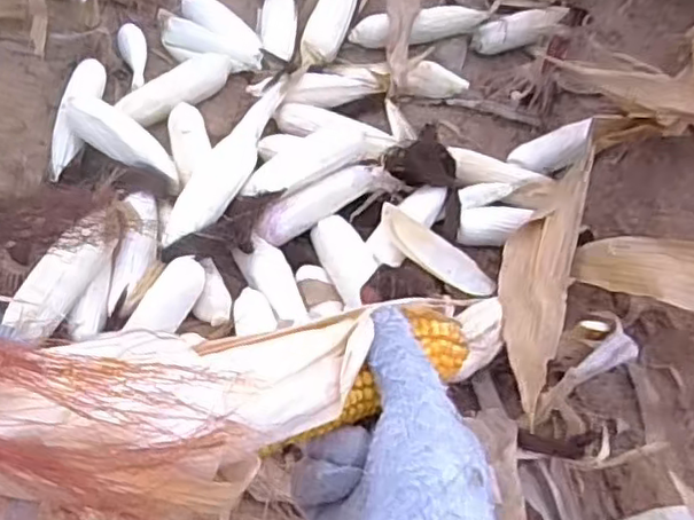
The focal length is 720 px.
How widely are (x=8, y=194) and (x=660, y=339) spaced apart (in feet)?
2.842

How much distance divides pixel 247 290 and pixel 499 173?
41.8 centimetres

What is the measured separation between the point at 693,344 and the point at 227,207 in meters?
0.605

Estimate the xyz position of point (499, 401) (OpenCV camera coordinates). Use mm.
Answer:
(166, 163, 884)

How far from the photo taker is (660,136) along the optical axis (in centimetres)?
120.3

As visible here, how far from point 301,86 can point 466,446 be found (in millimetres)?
852

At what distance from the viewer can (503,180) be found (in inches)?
42.36

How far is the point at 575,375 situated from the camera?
82.8 centimetres

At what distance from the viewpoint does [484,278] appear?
101.8 centimetres

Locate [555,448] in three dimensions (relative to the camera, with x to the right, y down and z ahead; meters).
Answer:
(0.207, 0.196, 0.811)

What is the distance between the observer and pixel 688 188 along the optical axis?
1168 mm

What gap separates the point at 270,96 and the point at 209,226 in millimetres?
272

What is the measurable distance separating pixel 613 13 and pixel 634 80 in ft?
1.600

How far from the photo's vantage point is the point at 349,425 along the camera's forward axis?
0.372 metres

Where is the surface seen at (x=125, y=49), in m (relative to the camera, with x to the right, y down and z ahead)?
(-0.352, -0.333, 1.090)

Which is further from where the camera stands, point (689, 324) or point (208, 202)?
point (689, 324)

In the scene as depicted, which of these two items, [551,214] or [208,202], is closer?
[208,202]

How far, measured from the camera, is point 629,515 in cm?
91.5

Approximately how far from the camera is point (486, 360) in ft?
2.910

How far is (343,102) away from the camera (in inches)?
44.56
